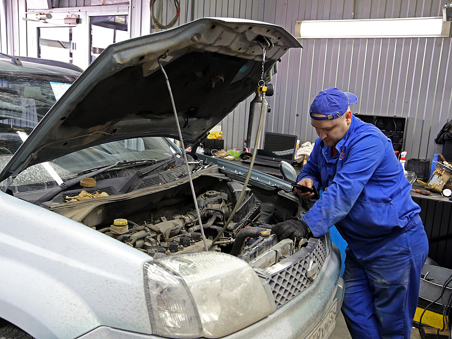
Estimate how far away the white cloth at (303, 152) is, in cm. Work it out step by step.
Edges: (313, 143), (298, 162)
Real size parallel to the image plane ≈ 35.9 cm
Size in the image = √((313 − 298)² + (162 − 143)²) = 24 px
Focal length ≈ 350 px
Distance = focal length × real size ÷ size in the image = 350 × 35.9 ÷ 24 = 523.5 cm
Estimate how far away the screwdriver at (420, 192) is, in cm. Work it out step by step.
Edges: (411, 189), (430, 194)
Real size parallel to the image plane ≈ 20.6 cm
Size in the image = √((430 − 411)² + (194 − 189)²) = 20 px
Distance = focal length × real size ÷ size in the image = 350 × 20.6 ÷ 20 = 360.5 cm
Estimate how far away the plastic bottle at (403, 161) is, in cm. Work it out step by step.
Edges: (406, 151), (403, 169)
Real size parallel to the image plane ≈ 23.5 cm
Size in the image = √((406 − 403)² + (169 − 151)²) = 18 px
Distance = focal length × real size ÷ size in the image = 350 × 23.5 ÷ 18 = 456.9 cm
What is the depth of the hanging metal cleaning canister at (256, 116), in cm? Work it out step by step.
Edges: (264, 86), (253, 148)
Real size parallel to the image plane ≈ 34.6 cm
Size in the image = √((264 − 253)² + (148 − 86)²) = 63 px
Distance = focal length × real size ÷ size in the image = 350 × 34.6 ÷ 63 = 192.2 cm
